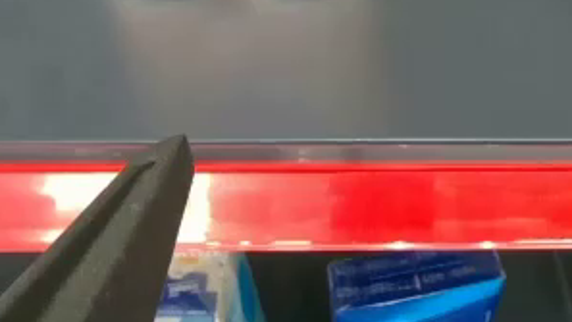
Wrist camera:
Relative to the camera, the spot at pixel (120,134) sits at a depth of 28.3 cm.
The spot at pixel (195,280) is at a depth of 48.3 cm.
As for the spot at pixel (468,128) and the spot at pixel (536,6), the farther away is the spot at pixel (536,6).
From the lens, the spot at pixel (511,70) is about 28.8 cm away.
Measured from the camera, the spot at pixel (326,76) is 29.7 cm away.
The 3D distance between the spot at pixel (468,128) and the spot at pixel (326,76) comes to 7.2 cm.
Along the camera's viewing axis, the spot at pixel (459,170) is 26.0 cm out.
